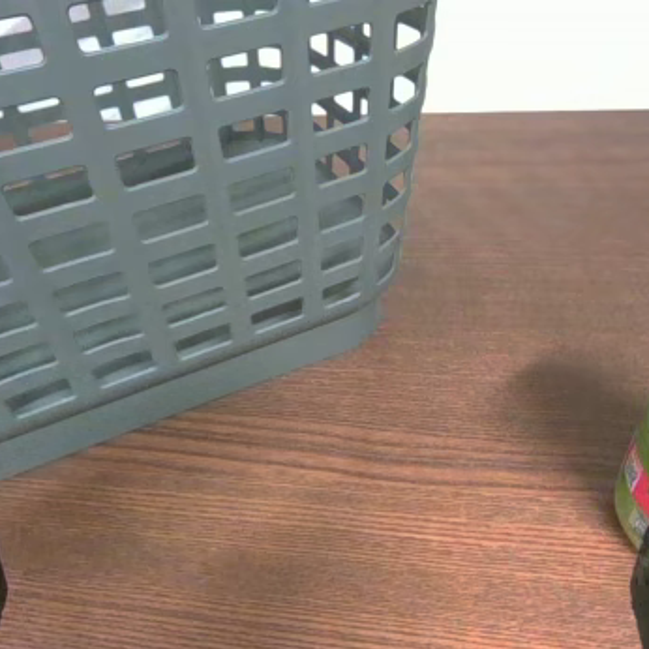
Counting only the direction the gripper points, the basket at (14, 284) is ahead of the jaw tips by 0.13 metres.
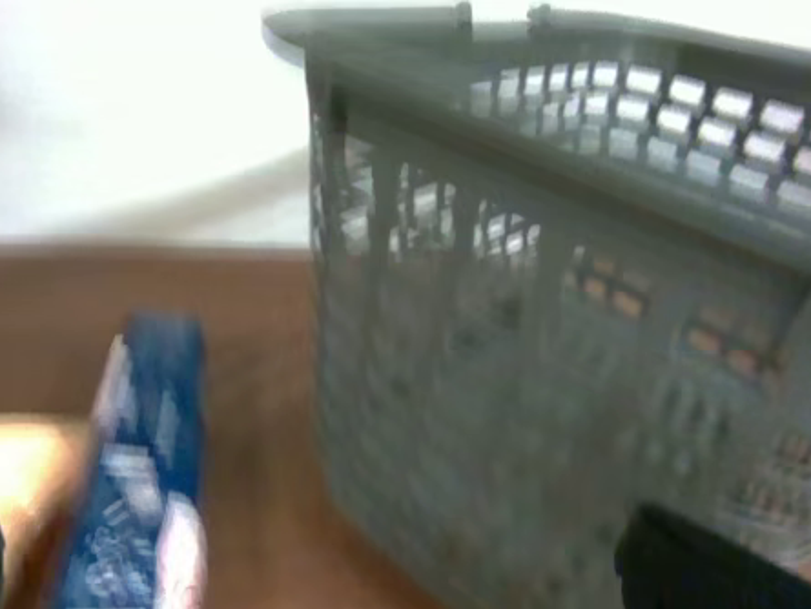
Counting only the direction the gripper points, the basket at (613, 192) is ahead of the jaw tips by 0.09 metres.
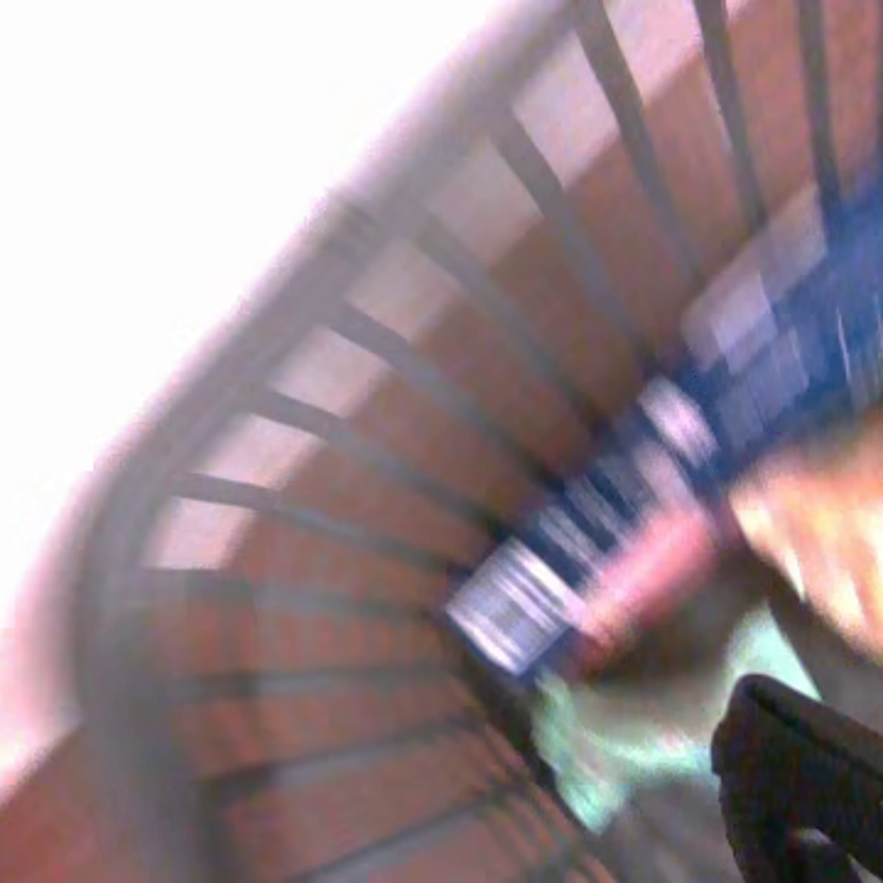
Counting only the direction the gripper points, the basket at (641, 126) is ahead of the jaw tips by 0.21 metres.
